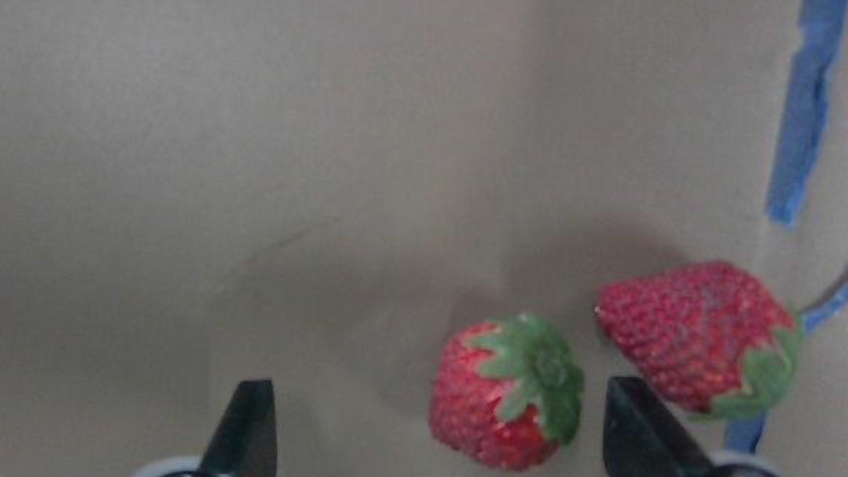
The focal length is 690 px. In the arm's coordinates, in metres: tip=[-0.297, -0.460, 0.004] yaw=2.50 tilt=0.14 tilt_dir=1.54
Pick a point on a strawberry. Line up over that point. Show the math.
Strawberry: at (506, 380)
Spot straight below the gripper: (439, 412)
Offset right in the image ≈ 0.009 m
Offset up in the image ≈ 0.022 m
Image right, in the arm's axes = (cos(yaw), sin(yaw)) = (cos(2.50), sin(2.50)) = (-0.801, 0.598)
Image up, in the arm's axes = (-sin(yaw), cos(yaw)) = (-0.598, -0.801)
Move = offset right * image right + offset up * image up = 0.009 * (-0.801, 0.598) + 0.022 * (-0.598, -0.801) = (-0.020, -0.012) m
Goal = tip + move = (-0.297, -0.460) + (-0.020, -0.012) = (-0.317, -0.472) m
Length of the move = sqrt((-0.020)^2 + (-0.012)^2) = 0.023 m
Lined up before moving (within 0.02 m)? 0.023 >= 0.02, so no
